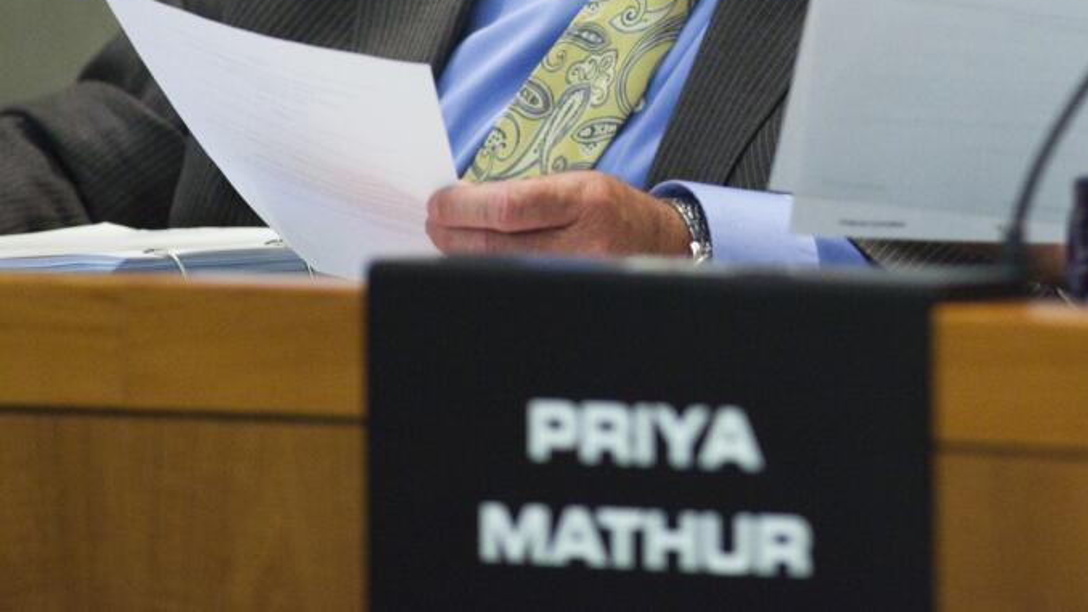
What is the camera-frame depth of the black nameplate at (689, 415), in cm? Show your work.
Opposite edges: (366, 286), (1008, 290)
True span parallel to the image plane ~ 29.3 cm
Span in the image = sqrt((1008 - 366)**2 + (290 - 286)**2) = 642 px
Focal length ~ 13700 px
Depth = focal length * true span / span in the image = 13700 * 29.3 / 642 = 625.2 cm
